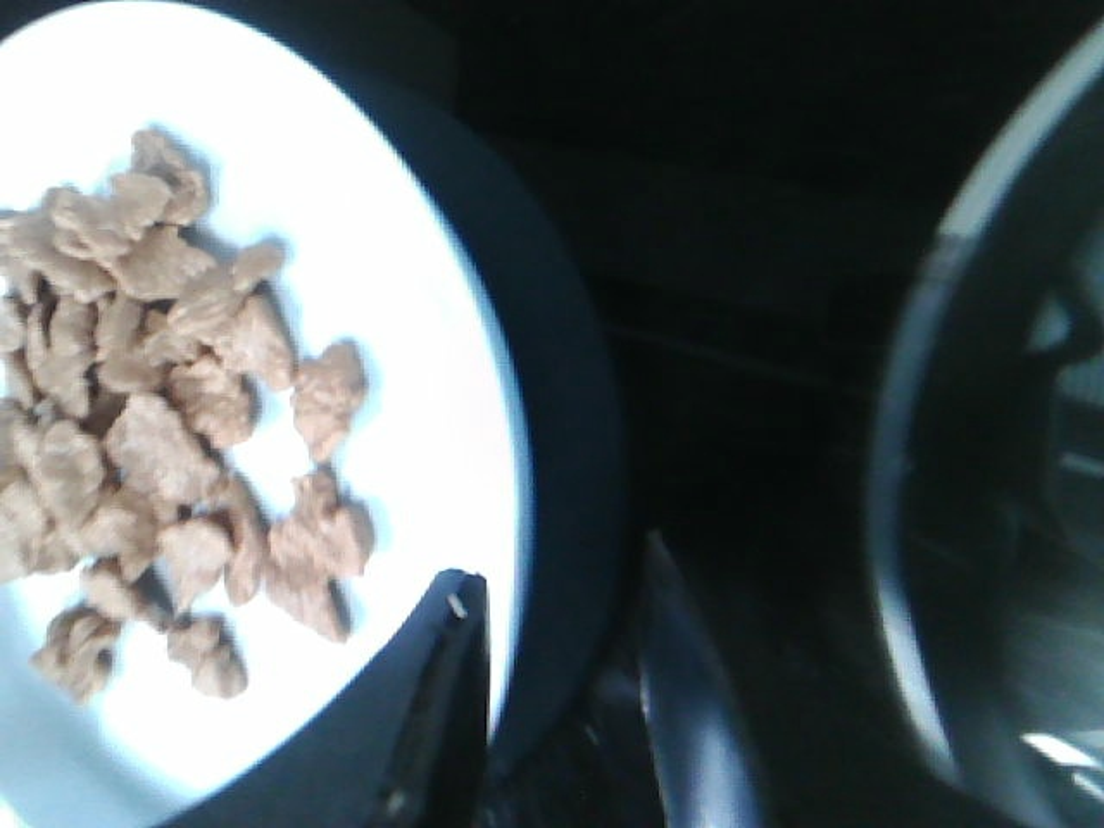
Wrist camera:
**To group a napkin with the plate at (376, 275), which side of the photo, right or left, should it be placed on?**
left

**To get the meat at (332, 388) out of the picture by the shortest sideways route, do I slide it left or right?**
left

